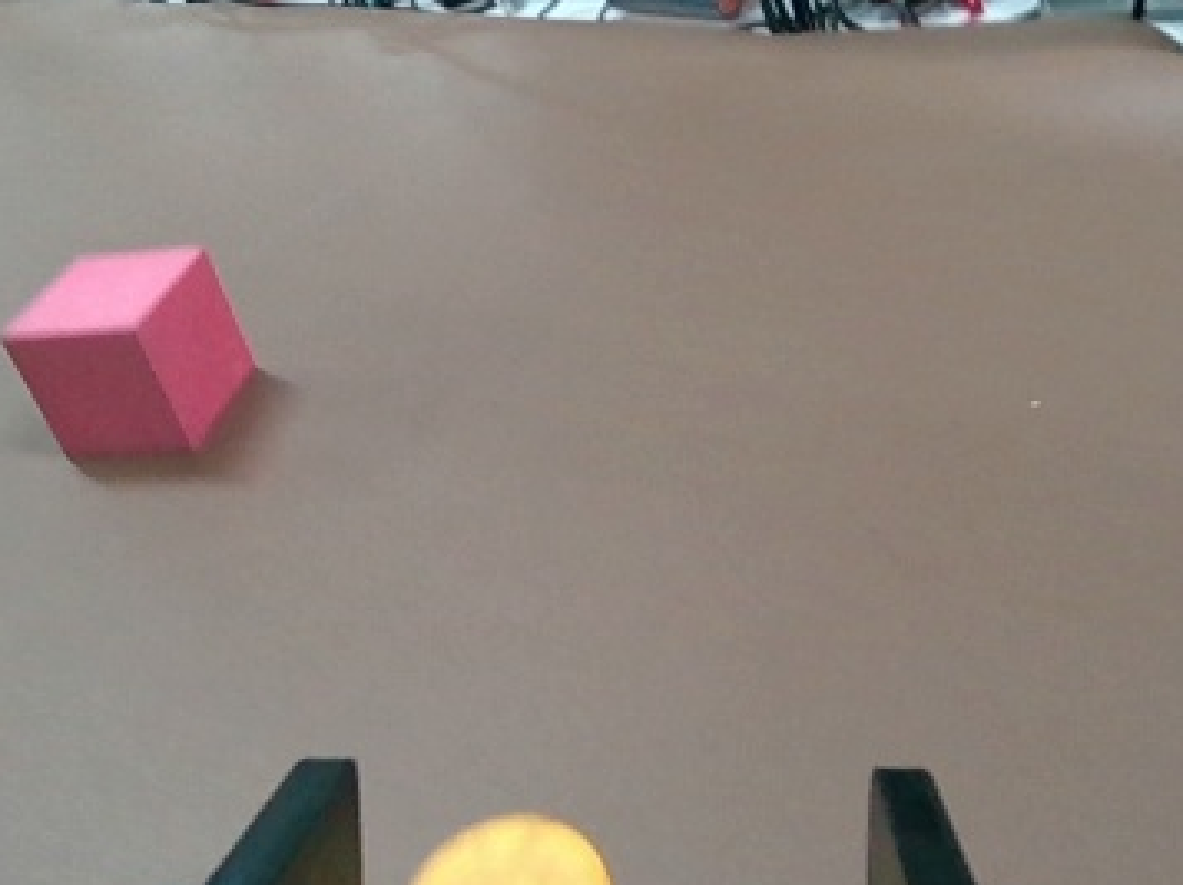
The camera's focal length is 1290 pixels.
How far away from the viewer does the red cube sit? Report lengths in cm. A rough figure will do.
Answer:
47
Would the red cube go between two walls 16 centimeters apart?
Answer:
yes
